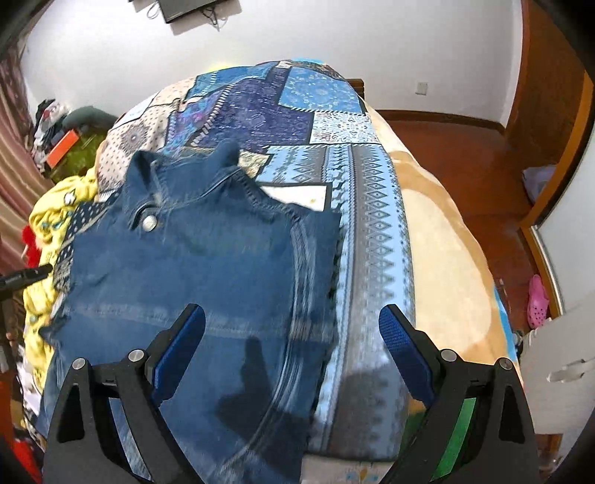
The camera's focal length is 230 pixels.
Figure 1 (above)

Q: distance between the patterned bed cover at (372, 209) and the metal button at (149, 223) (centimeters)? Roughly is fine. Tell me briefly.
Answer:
About 25 cm apart.
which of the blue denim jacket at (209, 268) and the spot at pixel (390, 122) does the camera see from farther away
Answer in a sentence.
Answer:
I think the spot at pixel (390, 122).
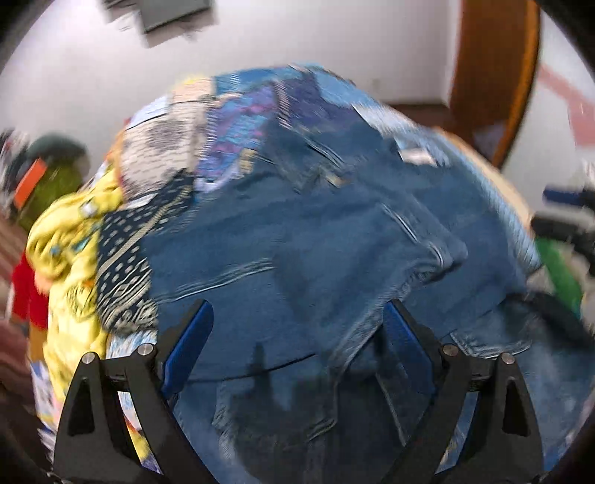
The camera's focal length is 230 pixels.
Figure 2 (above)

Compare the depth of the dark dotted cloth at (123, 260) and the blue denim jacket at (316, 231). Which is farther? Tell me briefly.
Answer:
Looks like the dark dotted cloth.
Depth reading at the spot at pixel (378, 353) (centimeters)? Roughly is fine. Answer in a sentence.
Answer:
The camera is 17 cm from the spot at pixel (378, 353).
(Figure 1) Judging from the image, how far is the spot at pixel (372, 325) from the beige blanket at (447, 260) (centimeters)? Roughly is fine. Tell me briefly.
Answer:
Estimated: 10 cm.
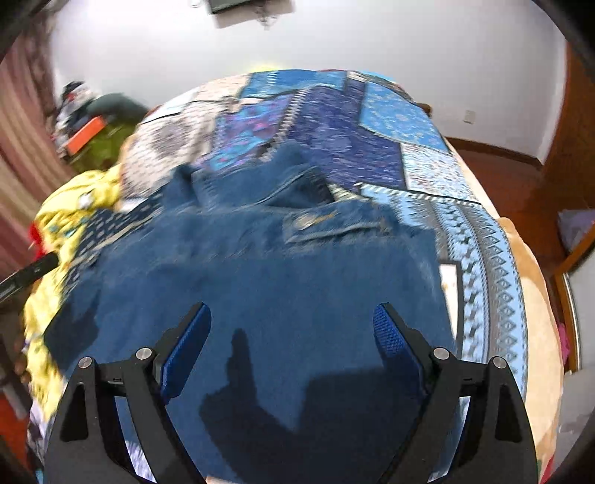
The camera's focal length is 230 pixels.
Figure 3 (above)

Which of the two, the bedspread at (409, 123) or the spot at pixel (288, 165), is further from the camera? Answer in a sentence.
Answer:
The bedspread at (409, 123) is further away.
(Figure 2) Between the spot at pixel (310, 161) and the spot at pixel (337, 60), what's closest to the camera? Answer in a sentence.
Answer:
The spot at pixel (310, 161) is closer to the camera.
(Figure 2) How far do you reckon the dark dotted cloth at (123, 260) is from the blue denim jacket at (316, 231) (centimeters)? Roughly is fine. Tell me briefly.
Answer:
roughly 30 cm
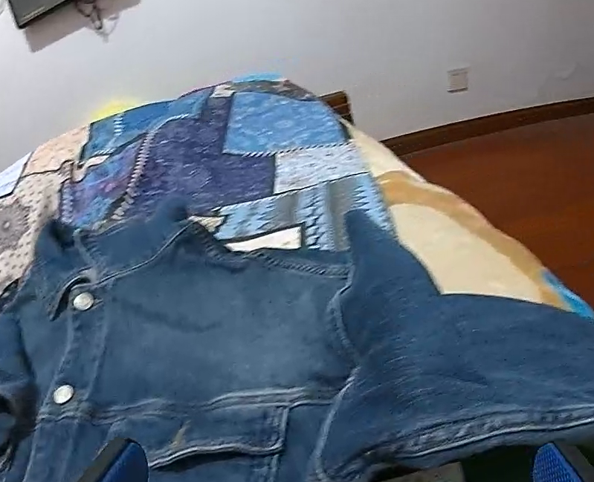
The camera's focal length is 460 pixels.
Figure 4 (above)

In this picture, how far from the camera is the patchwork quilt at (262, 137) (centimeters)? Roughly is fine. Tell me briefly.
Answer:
Estimated at 73 cm.
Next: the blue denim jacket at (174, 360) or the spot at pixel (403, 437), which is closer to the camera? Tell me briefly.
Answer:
The spot at pixel (403, 437), I think.
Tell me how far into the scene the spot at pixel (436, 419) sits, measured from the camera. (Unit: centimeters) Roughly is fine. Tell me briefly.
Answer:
Somewhere near 16 cm.
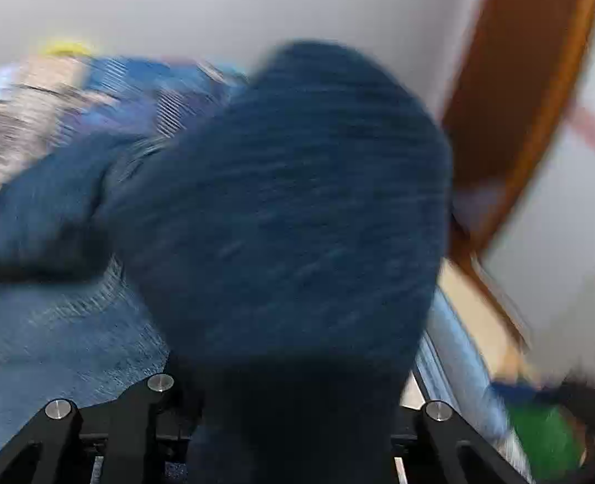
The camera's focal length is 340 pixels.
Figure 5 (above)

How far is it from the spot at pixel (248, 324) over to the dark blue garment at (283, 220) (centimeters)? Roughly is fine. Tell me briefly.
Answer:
Roughly 2 cm.
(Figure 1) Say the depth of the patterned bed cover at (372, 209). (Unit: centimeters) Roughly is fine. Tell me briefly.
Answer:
22 cm.
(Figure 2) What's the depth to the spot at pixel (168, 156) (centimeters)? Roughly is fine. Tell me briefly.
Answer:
43 cm, roughly.
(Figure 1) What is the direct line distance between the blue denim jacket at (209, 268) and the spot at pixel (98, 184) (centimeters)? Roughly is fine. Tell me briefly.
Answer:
Just about 56 cm.
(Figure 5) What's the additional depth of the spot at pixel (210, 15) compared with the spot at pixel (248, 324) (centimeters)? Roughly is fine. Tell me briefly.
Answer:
106 cm behind.
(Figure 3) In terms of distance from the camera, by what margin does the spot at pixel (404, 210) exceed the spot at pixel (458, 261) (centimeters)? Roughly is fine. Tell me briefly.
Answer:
7 cm, approximately.
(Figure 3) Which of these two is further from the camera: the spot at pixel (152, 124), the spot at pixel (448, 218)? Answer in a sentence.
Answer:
The spot at pixel (152, 124) is deeper.
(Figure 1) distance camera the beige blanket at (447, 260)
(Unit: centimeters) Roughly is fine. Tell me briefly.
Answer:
Around 18 cm.
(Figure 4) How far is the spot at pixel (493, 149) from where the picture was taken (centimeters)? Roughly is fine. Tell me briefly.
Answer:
165 cm.
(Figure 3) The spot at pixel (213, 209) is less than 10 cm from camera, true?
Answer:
no
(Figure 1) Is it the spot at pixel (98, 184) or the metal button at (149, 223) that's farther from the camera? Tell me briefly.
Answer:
The spot at pixel (98, 184).
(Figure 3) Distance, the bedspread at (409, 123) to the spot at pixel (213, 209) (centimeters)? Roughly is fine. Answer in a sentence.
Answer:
It's about 44 cm.
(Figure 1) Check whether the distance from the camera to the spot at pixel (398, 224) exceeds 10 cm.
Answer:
yes
